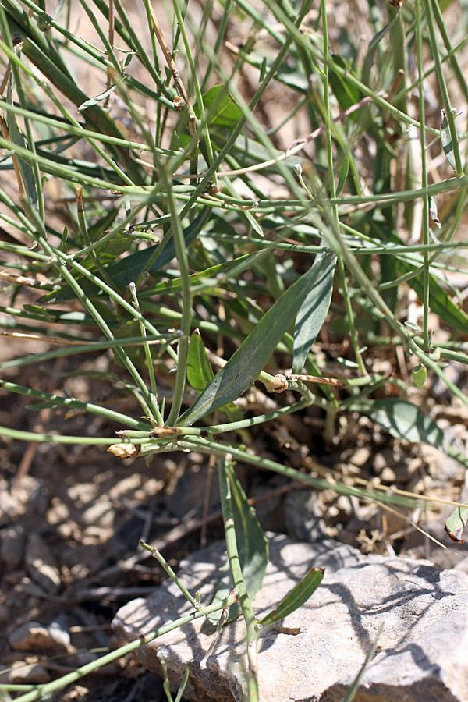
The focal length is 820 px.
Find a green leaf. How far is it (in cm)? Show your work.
Location: (132, 264)
Edge pixels: (40, 303), (210, 215)
Span in pixels = √((210 − 40)² + (303 − 215)²) = 191 px
Physical span ≈ 5.9 cm
Distance = focal length × physical span / span in pixels = 820 × 5.9 / 191 = 25.3 cm
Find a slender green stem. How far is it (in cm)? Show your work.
Location: (184, 304)
Edge pixels: (163, 166), (175, 421)
Span in pixels = √((175 − 163)² + (421 − 166)²) = 255 px
Physical span ≈ 5.9 cm
Distance = focal length × physical span / span in pixels = 820 × 5.9 / 255 = 19.0 cm
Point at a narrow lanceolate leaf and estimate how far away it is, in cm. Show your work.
Location: (253, 349)
Edge pixels: (186, 425), (331, 255)
Span in pixels = √((331 − 186)² + (425 − 255)²) = 223 px
Physical span ≈ 5.9 cm
Distance = focal length × physical span / span in pixels = 820 × 5.9 / 223 = 21.7 cm
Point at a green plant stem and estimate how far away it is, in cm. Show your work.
Location: (285, 469)
Edge pixels: (179, 441), (413, 505)
Span in pixels = √((413 − 179)² + (505 − 441)²) = 243 px
Physical span ≈ 6.1 cm
Distance = focal length × physical span / span in pixels = 820 × 6.1 / 243 = 20.6 cm
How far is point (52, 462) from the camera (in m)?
0.358
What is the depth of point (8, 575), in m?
0.320
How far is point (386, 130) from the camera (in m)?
0.290
